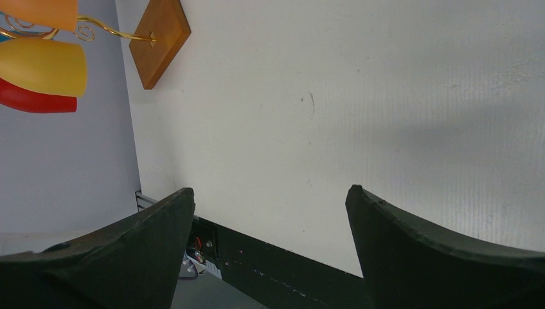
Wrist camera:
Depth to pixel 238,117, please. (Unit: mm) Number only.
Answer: 472
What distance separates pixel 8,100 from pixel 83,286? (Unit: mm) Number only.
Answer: 503
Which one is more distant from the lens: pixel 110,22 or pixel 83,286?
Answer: pixel 110,22
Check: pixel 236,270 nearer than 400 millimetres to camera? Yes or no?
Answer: No.
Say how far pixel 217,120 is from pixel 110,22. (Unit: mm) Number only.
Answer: 504
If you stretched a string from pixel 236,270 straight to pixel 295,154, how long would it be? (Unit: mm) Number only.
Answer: 293
